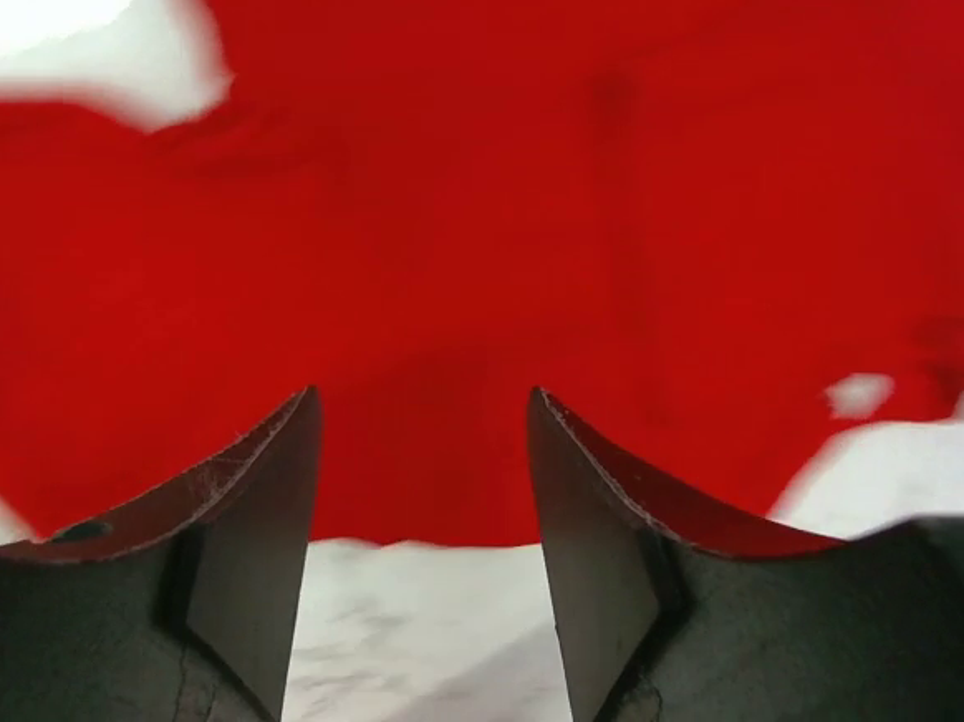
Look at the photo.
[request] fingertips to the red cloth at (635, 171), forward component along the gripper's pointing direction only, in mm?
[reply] About 139 millimeters.
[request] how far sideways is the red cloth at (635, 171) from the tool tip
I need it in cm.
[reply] Close to 9 centimeters right.
